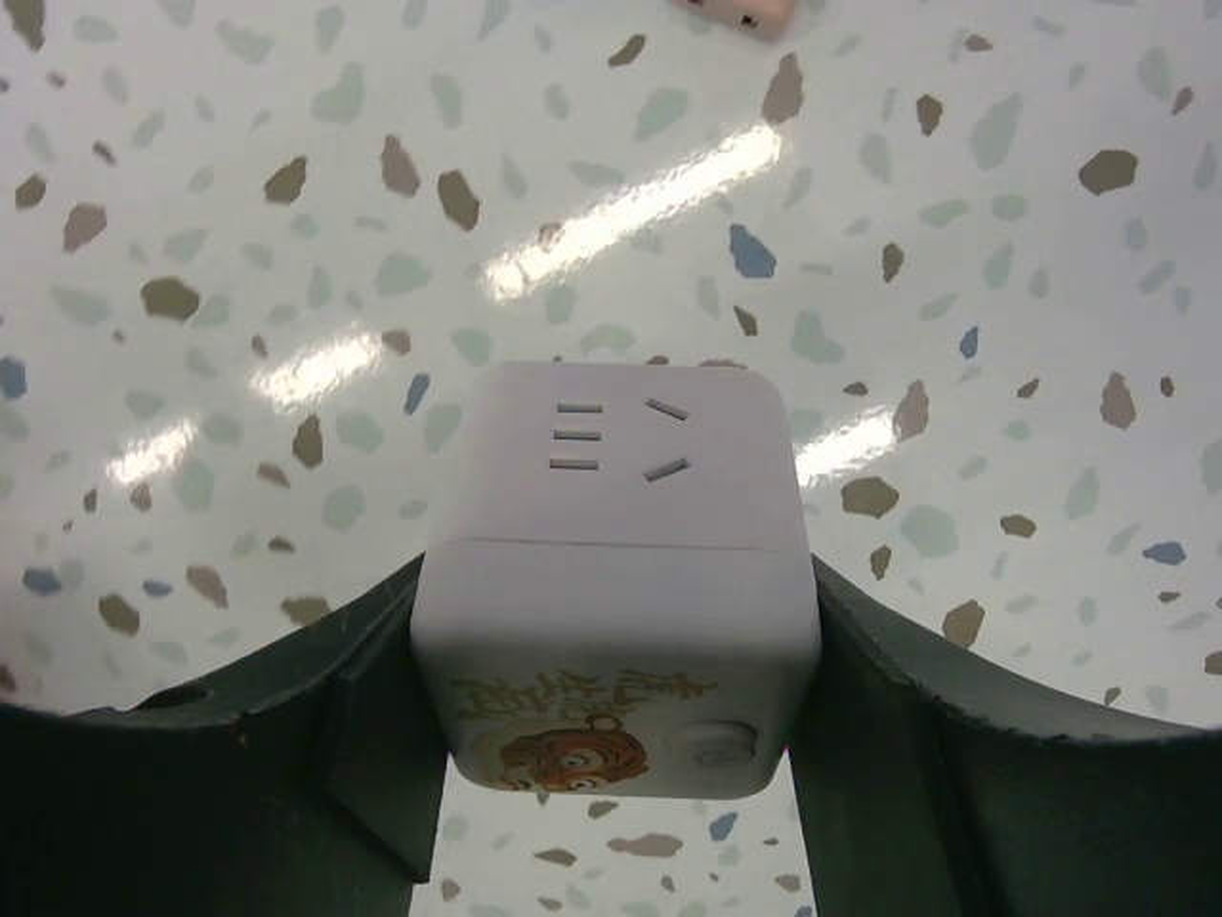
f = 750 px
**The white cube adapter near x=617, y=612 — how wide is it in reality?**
5.3 cm

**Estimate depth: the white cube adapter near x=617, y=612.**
9.7 cm

